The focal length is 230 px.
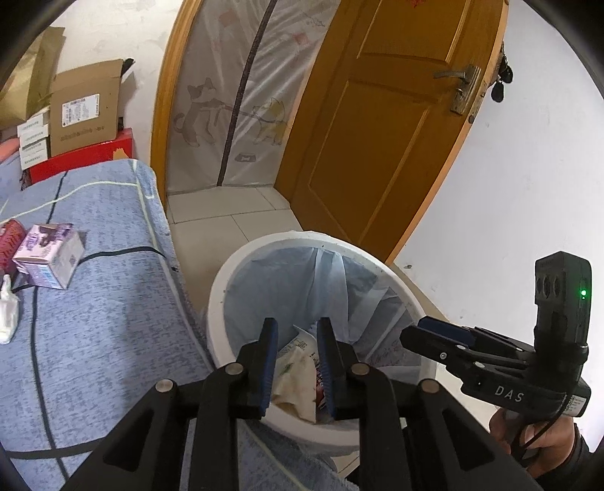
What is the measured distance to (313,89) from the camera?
1049mm

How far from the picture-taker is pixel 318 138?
42.34 inches

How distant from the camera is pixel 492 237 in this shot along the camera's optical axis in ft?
2.40

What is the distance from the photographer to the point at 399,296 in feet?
0.93

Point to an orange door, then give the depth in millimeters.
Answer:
(378, 132), 718 millimeters

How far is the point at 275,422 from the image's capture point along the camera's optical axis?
0.413 feet

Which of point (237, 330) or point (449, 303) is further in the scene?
point (449, 303)

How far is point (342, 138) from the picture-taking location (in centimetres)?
91.2

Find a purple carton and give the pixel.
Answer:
[49, 253]

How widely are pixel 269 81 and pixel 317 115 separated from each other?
13.63 inches

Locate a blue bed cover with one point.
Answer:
(94,340)

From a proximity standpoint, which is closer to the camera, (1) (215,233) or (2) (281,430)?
(2) (281,430)

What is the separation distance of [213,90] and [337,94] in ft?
2.04

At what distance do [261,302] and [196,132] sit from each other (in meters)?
1.14

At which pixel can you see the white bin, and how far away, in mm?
[221,291], 188 mm

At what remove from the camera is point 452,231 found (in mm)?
889

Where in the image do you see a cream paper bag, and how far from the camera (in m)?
[293, 374], 0.241 m

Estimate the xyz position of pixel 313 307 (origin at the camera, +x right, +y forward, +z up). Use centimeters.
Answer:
(2.1, 33.7, -6.4)

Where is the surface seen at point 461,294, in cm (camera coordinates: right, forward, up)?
(77.0, 89.7, -14.4)

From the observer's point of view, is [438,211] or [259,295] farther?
[438,211]

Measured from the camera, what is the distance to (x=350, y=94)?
82.4cm

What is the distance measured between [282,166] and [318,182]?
45.3 cm

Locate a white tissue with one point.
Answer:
(8, 314)
